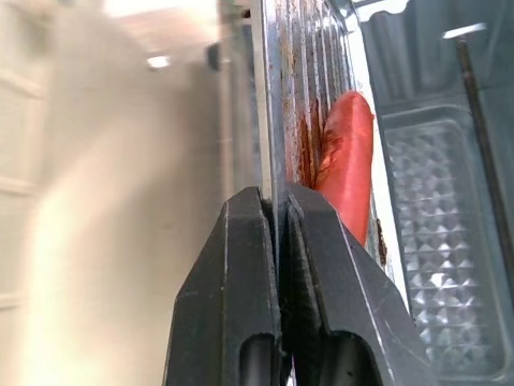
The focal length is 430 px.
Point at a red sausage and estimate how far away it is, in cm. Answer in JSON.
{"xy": [343, 175], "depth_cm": 11.6}
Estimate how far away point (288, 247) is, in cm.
8.2
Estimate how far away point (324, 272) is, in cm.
6.5
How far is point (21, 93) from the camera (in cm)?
17.0
